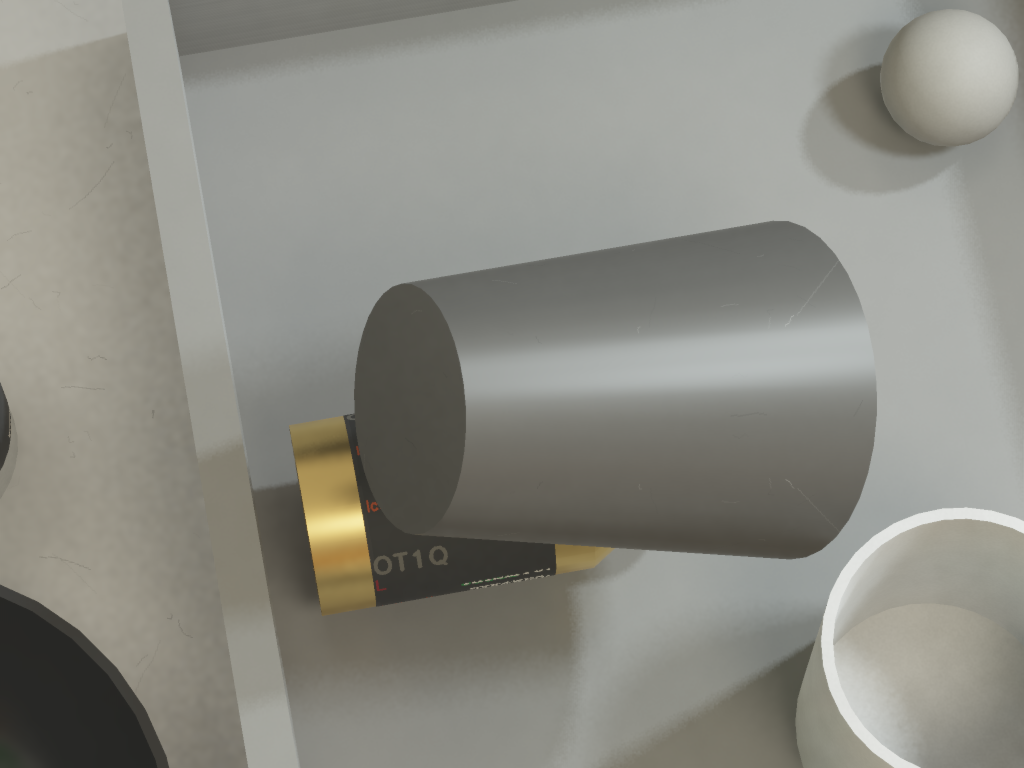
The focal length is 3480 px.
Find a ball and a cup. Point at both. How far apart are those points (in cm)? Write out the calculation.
Ball: at (949, 77), depth ≈ 98.8 cm
Cup: at (626, 398), depth ≈ 84.4 cm
Offset in the image plane ≈ 13.2 cm
Depth offset = 98.8 − 84.4 = 14.4 cm
Straight-line distance = √(offset in the image plane² + depth offset²) = √(13.2² + 14.4²) = 19.5 cm
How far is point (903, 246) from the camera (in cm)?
101.1
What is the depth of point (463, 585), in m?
0.945
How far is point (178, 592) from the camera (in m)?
0.976
